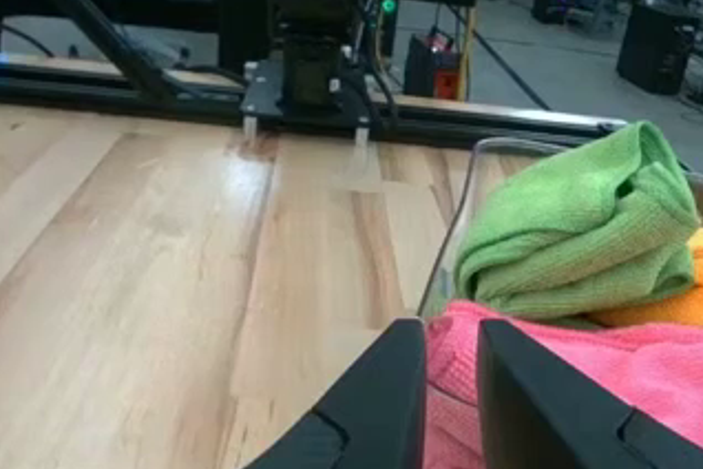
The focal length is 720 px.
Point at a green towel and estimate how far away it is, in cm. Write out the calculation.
Location: (582, 228)
Edges: (459, 274), (690, 197)
Apparent size = √((690 - 459)² + (274 - 197)²) = 243 px
True size ≈ 9.9 cm
Distance = focal length × true size / apparent size = 720 × 9.9 / 243 = 29.3 cm
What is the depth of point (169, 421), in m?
0.321
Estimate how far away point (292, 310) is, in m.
0.418
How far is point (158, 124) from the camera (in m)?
0.670
